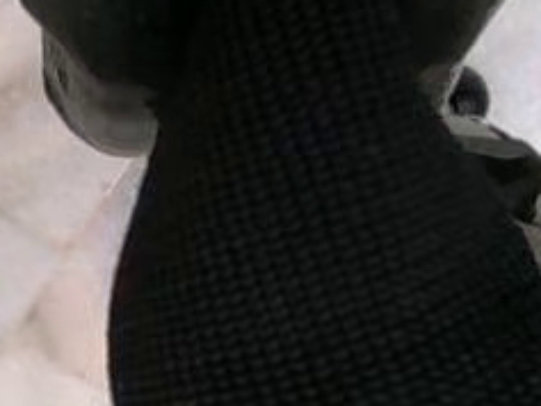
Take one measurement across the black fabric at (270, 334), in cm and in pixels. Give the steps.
Physical size ≈ 2.8 cm
Edge pixels: (114, 393), (520, 240)
Size in pixels = √((520 − 114)² + (393 − 240)²) = 434 px
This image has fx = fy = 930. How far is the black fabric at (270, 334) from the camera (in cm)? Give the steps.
Depth = focal length × physical size ÷ size in pixels = 930 × 2.8 ÷ 434 = 6.0 cm
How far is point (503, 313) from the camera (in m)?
0.055
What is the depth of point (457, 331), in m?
0.054
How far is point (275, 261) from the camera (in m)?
0.058
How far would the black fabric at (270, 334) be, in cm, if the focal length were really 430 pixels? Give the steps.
Depth = focal length × physical size ÷ size in pixels = 430 × 2.8 ÷ 434 = 2.8 cm
